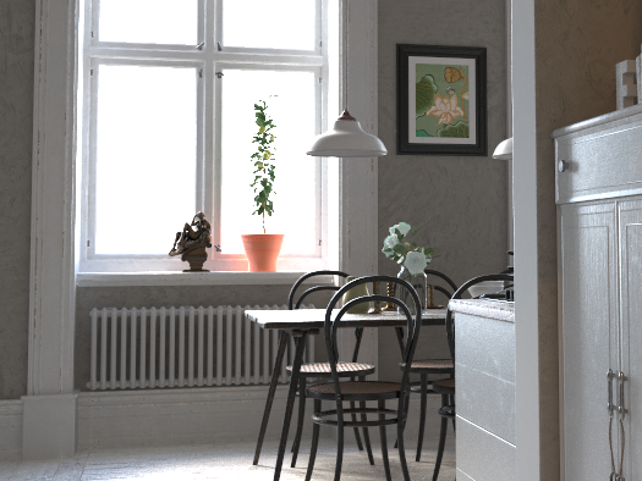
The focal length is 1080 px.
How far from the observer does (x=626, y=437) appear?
2128 millimetres

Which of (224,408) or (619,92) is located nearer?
(619,92)

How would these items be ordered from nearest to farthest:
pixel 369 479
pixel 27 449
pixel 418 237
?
pixel 369 479 < pixel 27 449 < pixel 418 237

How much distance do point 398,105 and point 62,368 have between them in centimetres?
220

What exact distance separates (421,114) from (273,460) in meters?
2.00

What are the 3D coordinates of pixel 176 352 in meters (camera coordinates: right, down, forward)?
(-0.76, 0.59, 5.95)

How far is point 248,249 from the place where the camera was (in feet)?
19.6

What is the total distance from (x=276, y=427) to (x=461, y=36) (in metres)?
2.39

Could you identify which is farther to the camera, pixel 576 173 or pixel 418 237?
pixel 418 237

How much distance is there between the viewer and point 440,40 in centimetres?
596

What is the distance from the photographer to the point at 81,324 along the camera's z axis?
5878 mm

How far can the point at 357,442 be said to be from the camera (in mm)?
5587

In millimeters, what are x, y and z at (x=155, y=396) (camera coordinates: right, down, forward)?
(-857, 814, 5886)

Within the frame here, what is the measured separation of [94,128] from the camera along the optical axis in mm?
6073

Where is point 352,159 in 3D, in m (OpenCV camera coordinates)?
(0.17, -0.44, 5.85)

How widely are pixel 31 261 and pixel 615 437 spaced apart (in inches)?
157

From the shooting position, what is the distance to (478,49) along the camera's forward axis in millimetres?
5978

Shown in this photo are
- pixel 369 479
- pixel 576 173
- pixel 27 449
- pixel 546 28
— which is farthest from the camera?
pixel 27 449

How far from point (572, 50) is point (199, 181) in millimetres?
3844

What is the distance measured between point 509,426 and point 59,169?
3.40 metres

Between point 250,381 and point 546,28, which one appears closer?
point 546,28

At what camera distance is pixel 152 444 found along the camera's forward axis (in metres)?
5.90

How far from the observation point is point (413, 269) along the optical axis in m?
4.70
